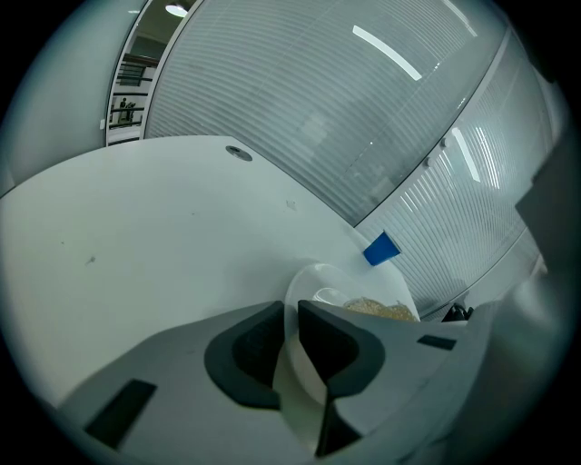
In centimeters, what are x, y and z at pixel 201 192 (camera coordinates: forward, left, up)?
(14.1, 10.3, 4.5)

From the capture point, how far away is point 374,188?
39.7cm

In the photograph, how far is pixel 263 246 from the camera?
0.146 m

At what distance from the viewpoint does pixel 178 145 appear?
16.8 centimetres

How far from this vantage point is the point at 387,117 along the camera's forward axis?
27.8 cm

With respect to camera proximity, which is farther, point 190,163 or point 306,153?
point 306,153

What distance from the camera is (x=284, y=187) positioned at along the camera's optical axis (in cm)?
28.9

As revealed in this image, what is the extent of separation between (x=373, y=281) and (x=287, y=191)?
0.265 meters

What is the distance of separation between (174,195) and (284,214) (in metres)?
0.149

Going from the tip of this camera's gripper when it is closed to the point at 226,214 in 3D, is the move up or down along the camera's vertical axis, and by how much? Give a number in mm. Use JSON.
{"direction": "up", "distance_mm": 70}

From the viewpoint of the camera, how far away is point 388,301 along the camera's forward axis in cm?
23.6

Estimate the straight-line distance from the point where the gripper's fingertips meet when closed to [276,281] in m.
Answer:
0.026

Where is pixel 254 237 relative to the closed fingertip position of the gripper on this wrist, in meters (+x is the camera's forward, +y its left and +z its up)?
(0.036, 0.047, 0.045)

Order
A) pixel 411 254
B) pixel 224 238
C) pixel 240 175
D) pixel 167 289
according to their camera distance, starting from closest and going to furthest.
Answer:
1. pixel 167 289
2. pixel 224 238
3. pixel 240 175
4. pixel 411 254

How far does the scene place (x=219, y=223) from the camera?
0.424 feet

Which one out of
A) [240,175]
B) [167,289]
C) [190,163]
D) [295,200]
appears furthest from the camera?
[295,200]

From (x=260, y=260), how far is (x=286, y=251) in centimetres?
4.0

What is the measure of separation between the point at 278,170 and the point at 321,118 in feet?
0.670

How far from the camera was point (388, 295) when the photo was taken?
25.7 centimetres

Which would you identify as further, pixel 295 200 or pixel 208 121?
pixel 208 121

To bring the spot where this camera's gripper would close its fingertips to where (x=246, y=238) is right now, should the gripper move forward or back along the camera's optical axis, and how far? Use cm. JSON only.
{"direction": "forward", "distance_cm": 2.9}

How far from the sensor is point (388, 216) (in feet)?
1.417

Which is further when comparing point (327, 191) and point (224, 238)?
point (327, 191)

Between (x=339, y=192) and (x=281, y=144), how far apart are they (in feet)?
0.784

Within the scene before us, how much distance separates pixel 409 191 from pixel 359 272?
0.366m

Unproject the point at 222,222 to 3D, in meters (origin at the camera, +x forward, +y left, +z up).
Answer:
(0.134, 0.070, 0.008)

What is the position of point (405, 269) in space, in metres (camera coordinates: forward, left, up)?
(0.534, -0.557, -0.190)
